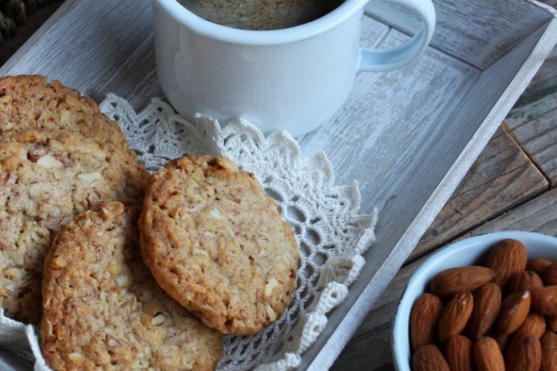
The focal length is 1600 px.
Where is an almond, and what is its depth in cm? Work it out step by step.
Location: (461, 279)
Edge pixels: (430, 286), (493, 271)
Apparent span = sqrt((493 - 430)**2 + (286 - 271)**2) = 65 px
Actual span ~ 2.2 cm
Depth = focal length * actual span / apparent span = 1600 * 2.2 / 65 = 54.2 cm
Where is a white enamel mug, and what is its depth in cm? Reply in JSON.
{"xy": [274, 56], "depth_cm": 56.1}
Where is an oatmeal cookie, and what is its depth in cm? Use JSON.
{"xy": [24, 115], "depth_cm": 57.3}
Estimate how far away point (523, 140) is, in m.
0.636
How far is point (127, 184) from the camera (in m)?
0.561
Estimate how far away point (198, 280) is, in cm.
52.3
